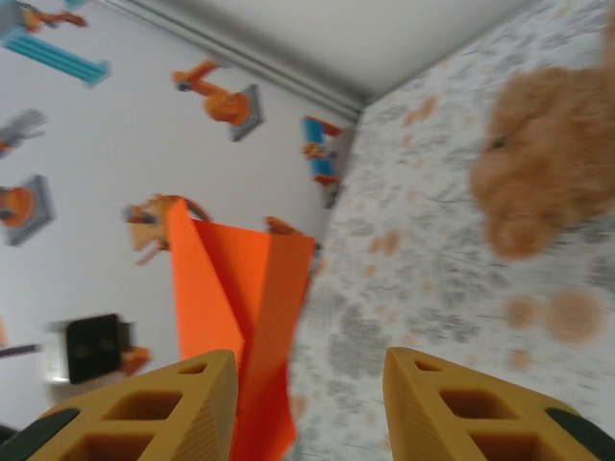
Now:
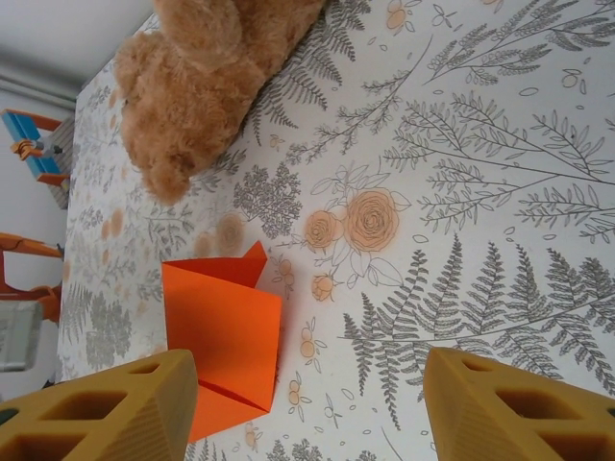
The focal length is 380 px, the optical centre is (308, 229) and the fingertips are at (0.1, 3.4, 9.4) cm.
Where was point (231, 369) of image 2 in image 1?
out of view
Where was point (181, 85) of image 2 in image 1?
[596, 139]
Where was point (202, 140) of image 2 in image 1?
[588, 203]
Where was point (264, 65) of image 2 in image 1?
out of view
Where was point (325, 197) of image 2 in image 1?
out of view
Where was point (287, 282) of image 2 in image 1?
out of view
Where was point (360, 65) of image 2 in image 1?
out of view
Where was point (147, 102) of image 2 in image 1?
[538, 150]
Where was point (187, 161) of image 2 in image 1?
[555, 222]
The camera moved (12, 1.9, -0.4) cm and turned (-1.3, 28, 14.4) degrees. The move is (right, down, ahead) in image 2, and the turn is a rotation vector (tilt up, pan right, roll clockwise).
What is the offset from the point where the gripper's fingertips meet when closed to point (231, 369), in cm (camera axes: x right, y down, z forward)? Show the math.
In image 1: out of view, so can't triangulate
Estimated depth ≈ 28.3 cm
Right of the camera = (x − centre x) × depth ÷ focal length = (231 − 308) × 28.3 ÷ 380 = -5.7 cm
Down from the camera = (y − centre y) × depth ÷ focal length = (369 − 229) × 28.3 ÷ 380 = 10.4 cm
Offset = (right, down, depth) − fingertips = (-5.7, 10.4, 28.3) − (0.1, 3.4, 9.4) = (-5.8, 7.0, 18.9) cm
If I closed now, would that point be between the fingertips? no
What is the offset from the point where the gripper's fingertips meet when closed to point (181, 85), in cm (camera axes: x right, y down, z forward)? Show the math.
In image 1: (596, 139)
Lens distortion: small
Corrected for the turn = (596, 139) rotated by (1.3, -28, -14.4) degrees = (347, 111)
Disparity in x = 347 − 181 = 166 px
Pixels from centre = 347 − 308 = 39 px
Depth = (focal length × move right − pixels from centre × move ahead) ÷ disparity = (380 × 12 − 39 × (-0.4)) ÷ 166 = (4560 − (-15.6)) ÷ 166 = 4575.6 ÷ 166 = 27.6 cm
Right of the camera = (x − centre x) × depth ÷ focal length = (181 − 308) × 27.6 ÷ 380 = -9.2 cm
Down from the camera = (y − centre y) × depth ÷ focal length = (85 − 229) × 27.6 ÷ 380 = -10.5 cm
Offset = (right, down, depth) − fingertips = (-9.2, -10.5, 27.6) − (0.1, 3.4, 9.4) = (-9.3, -13.9, 18.2) cm
If I closed now, would that point be between the fingertips? no
